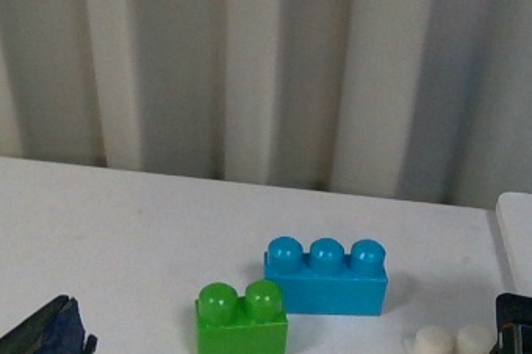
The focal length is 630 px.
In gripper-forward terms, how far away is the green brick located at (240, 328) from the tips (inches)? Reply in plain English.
To be level with the green brick located at (240, 328), the gripper must still advance 10.1in.
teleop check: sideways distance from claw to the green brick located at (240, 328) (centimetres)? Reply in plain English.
To line the gripper up with the green brick located at (240, 328), it needs to move 3.4cm left.
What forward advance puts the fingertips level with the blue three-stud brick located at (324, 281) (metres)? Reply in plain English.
Moving straight along its axis, the tool tip reaches the level of the blue three-stud brick located at (324, 281) after 0.311m.
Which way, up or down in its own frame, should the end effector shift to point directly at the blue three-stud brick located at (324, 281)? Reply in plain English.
For pointing at the blue three-stud brick located at (324, 281), the required vertical shift in the gripper frame is down.
